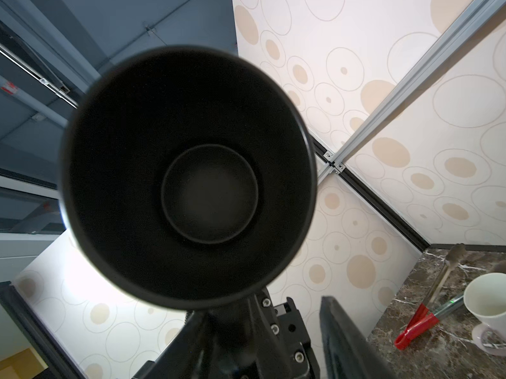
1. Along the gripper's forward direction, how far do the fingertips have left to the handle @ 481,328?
141 mm in the pointing direction.
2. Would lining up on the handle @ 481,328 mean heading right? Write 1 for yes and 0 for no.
1
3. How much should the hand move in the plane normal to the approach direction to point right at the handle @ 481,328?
It's 338 mm to the right and 255 mm down.
